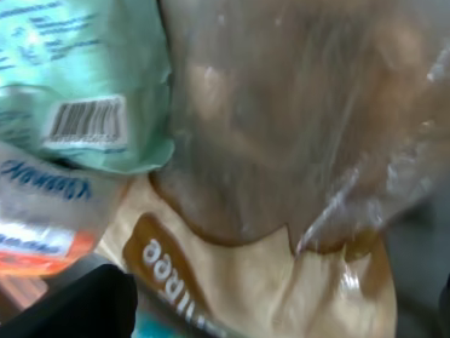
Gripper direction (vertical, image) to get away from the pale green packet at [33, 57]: down.
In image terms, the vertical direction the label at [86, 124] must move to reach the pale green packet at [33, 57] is up.
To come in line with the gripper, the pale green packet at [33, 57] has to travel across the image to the right.
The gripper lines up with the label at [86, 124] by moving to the left.
